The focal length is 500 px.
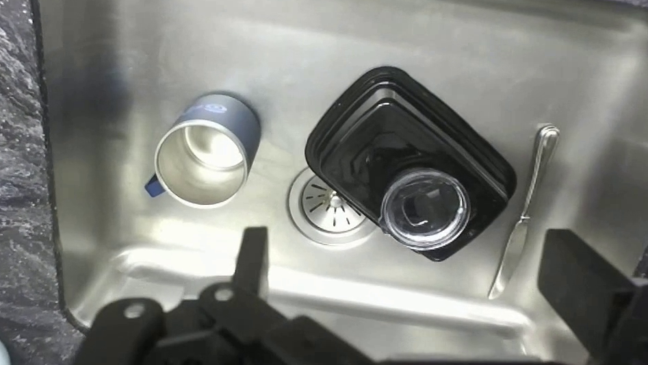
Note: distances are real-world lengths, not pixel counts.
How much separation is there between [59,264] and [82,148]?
0.119 metres

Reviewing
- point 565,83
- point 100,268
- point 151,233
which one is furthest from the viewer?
point 151,233

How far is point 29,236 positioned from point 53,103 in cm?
13.5

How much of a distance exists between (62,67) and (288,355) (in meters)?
0.435

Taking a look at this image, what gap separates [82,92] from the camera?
0.481m

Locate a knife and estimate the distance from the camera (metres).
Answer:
[526,209], 0.563 metres

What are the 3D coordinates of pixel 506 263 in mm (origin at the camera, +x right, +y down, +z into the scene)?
(216, 96, 600)

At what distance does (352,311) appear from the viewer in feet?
2.046

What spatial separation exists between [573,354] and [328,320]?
0.266 m

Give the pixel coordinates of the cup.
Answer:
(243, 120)

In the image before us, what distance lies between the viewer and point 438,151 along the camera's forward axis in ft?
1.648

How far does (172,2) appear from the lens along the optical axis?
1.603ft

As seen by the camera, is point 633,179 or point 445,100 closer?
point 633,179

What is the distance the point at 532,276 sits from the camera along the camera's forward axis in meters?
0.587

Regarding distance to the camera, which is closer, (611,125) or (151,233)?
(611,125)

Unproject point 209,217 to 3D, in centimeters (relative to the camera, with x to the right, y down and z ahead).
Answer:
(-14.0, 4.3, 61.1)

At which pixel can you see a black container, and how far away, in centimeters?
(356,134), 50.8 centimeters

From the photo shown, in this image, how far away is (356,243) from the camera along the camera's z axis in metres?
0.610

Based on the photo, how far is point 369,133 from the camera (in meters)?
0.505

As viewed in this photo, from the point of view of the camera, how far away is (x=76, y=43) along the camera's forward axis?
1.479 ft

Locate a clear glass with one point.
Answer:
(424, 209)
